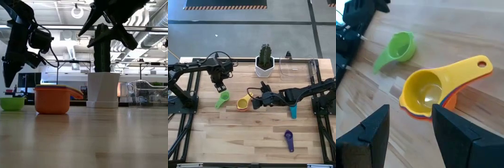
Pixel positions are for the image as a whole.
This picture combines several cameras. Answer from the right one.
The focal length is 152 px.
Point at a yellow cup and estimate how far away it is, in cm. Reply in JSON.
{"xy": [425, 93], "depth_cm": 26.4}
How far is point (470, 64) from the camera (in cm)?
20.6
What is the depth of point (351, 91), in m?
0.458
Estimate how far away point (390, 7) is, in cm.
45.1
